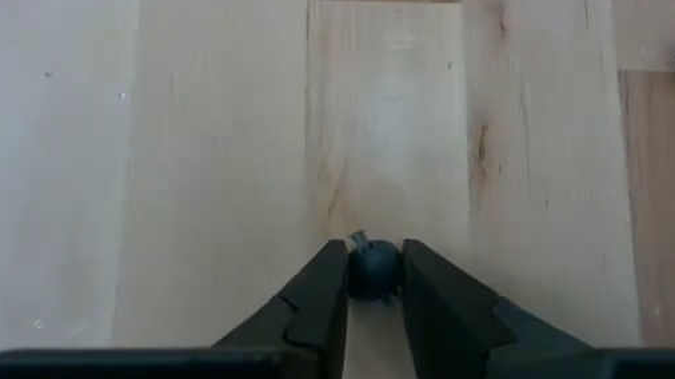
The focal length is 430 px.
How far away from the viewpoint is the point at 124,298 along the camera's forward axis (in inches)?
4.29

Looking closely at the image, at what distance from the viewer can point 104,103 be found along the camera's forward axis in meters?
0.114

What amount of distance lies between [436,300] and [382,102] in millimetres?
59

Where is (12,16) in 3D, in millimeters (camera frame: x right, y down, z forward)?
(-88, -47, 117)

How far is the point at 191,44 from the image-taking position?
11.7cm

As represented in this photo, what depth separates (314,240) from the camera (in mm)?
111

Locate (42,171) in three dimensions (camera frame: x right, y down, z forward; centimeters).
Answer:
(-7.7, -0.5, 11.2)

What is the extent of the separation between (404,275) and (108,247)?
0.075 meters

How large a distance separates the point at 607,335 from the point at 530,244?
1.19 inches

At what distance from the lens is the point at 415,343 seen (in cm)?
8.8

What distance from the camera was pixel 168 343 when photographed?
108 mm

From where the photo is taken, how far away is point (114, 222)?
111mm

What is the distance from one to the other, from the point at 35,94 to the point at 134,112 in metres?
0.027

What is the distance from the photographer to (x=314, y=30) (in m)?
0.118

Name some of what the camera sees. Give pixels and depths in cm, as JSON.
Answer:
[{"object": "bench", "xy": [180, 144], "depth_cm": 11.4}]
